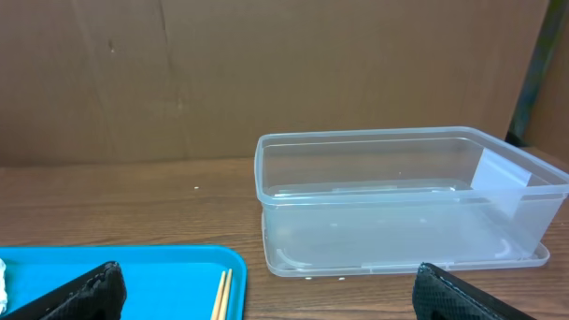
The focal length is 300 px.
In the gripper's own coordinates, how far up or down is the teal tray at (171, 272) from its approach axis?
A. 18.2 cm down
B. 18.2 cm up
A.
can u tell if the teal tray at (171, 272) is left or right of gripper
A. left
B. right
A.
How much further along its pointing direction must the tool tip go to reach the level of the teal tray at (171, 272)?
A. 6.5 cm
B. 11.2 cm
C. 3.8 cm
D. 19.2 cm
D.
